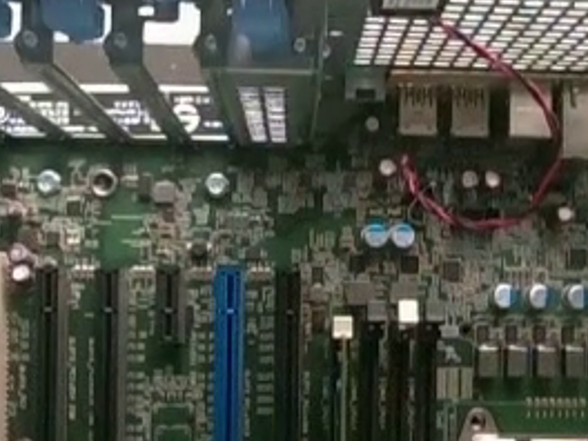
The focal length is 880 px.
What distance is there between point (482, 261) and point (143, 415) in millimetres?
133

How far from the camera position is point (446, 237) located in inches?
12.41

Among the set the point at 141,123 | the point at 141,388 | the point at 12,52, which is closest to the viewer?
the point at 12,52

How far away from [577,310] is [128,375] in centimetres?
16.3

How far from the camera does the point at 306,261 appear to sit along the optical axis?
0.32m

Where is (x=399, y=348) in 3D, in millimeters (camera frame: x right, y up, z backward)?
(38, -46, -308)

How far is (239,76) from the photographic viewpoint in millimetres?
214

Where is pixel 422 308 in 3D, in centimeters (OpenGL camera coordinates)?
(4.5, -3.1, -30.2)

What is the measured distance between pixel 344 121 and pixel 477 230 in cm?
6.2

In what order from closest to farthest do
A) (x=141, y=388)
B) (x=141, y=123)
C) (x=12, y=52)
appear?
1. (x=12, y=52)
2. (x=141, y=123)
3. (x=141, y=388)

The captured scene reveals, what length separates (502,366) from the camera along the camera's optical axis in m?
0.31

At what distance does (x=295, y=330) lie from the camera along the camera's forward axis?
0.30 metres

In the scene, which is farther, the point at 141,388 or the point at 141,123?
the point at 141,388

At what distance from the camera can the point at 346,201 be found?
0.32 metres

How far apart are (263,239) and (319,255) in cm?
2.1

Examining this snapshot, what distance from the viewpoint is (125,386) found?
31.0cm

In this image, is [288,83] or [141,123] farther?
[141,123]

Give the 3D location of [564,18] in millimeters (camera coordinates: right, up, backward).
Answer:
(71, 53, -230)

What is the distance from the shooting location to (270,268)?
0.32 meters

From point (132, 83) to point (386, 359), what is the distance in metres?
0.14

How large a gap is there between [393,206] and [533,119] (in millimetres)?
59

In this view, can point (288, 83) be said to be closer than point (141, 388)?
Yes

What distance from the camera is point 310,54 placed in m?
0.21
